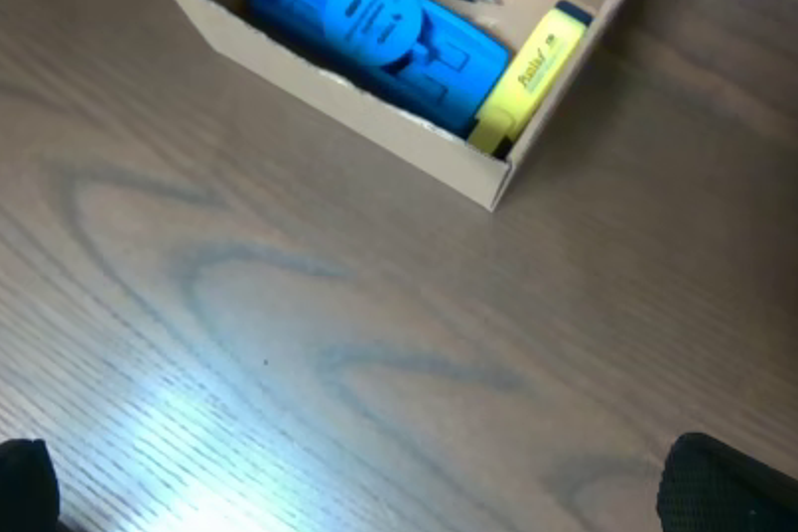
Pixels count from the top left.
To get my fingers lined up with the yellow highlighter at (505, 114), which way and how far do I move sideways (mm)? 79 mm to the right.
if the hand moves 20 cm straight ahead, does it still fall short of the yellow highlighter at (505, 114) Yes.
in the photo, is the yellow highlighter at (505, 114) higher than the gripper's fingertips Yes.
